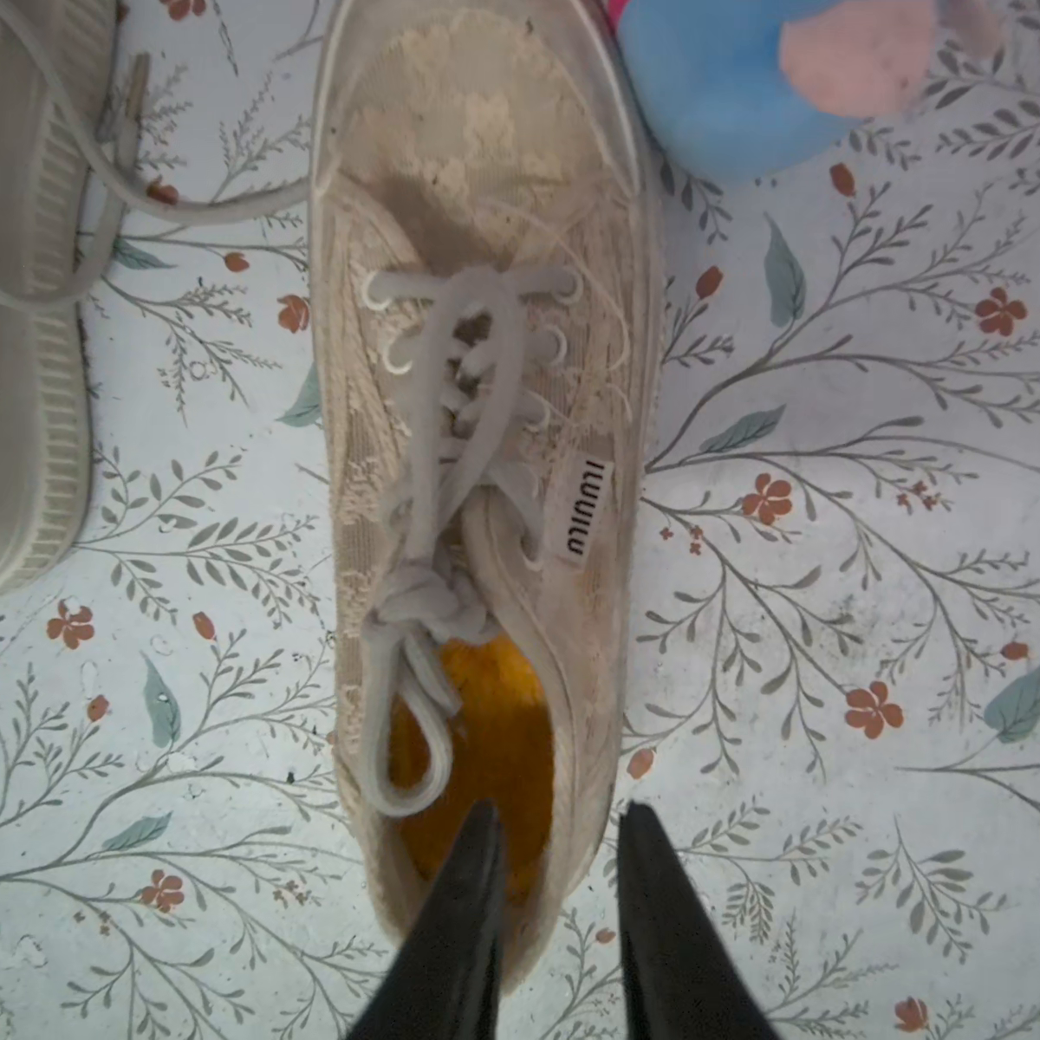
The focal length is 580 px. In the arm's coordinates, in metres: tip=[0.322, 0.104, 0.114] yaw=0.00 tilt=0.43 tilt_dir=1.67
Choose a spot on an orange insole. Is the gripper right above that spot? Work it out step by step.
Orange insole: pixel (482, 749)
Where the gripper would land: (570, 752)
Error right in the picture ≈ -0.021 m
Error up in the picture ≈ -0.004 m
Picture right, in the arm's axes = (cos(yaw), sin(yaw)) = (cos(0.00), sin(0.00)) = (1.000, 0.000)
Picture up, in the arm's axes = (-sin(yaw), cos(yaw)) = (0.000, 1.000)
Move = error right * picture right + error up * picture up = -0.021 * (1.000, 0.000) + (-0.004) * (0.000, 1.000) = (-0.021, -0.004) m
Goal = tip + move = (0.322, 0.104) + (-0.021, -0.004) = (0.301, 0.100) m
Distance to move = sqrt((-0.021)^2 + (-0.004)^2) = 0.021 m
Lined up (within 0.02 m)? 0.021 >= 0.02, so no
